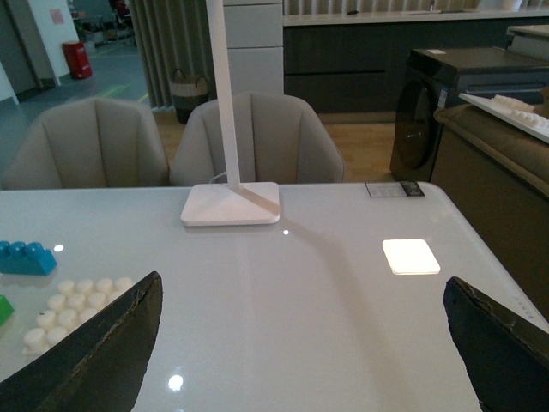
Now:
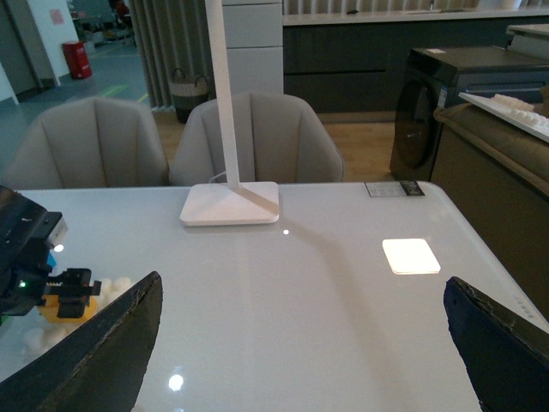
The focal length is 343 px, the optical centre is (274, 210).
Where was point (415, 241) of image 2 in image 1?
[415, 242]
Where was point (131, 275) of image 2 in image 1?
[132, 276]
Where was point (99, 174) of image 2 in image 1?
[99, 174]
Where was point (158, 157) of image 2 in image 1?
[158, 157]
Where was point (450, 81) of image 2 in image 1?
[451, 82]
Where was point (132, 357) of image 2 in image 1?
on the gripper
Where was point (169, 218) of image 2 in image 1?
[170, 218]
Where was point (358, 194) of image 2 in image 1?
[359, 194]
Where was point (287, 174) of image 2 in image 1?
[288, 175]
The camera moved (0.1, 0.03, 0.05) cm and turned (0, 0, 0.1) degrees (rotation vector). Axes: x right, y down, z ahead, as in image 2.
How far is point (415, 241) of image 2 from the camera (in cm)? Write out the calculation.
Match in image 1: (415, 242)
Lens distortion: small
Corrected for the turn = (415, 242) rotated by (0, 0, -0.1) degrees = (415, 242)
Parallax in y = 242 - 241 = 1 px, too small to triangulate
Estimated depth ≈ 69.6 cm
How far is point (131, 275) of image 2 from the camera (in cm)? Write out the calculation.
Match in image 1: (132, 276)
Lens distortion: small
Corrected for the turn = (132, 276) rotated by (0, 0, -0.1) degrees = (132, 276)
Parallax in x = 132 - 131 = 1 px, too small to triangulate
Estimated depth ≈ 62.1 cm
